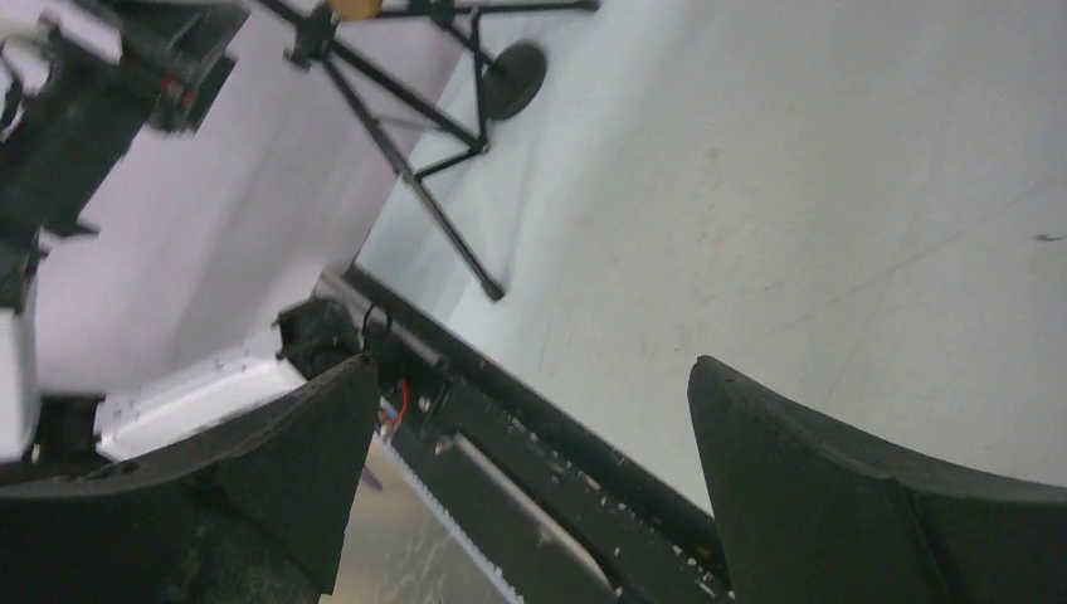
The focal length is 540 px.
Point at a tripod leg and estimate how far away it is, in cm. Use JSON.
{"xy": [383, 141], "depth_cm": 57.2}
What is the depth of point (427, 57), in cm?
87.7
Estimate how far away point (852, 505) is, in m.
0.073
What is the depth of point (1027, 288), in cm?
31.4
